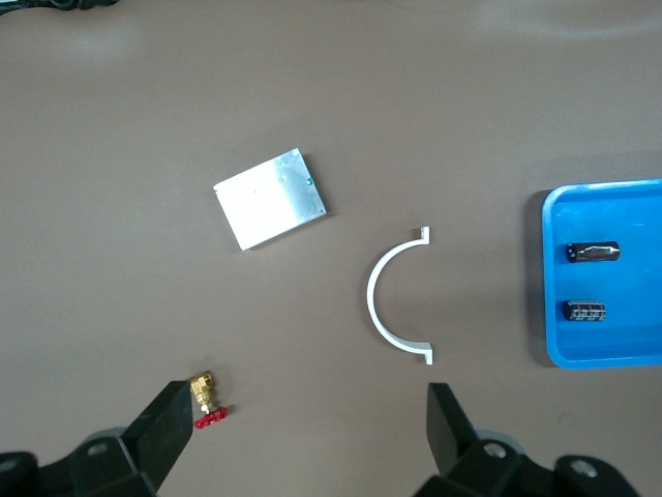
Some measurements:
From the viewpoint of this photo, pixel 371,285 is 57.4 cm away.
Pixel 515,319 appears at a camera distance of 59.8 cm.
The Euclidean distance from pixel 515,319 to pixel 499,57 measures 38.5 cm.
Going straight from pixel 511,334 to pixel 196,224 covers 50.1 cm.
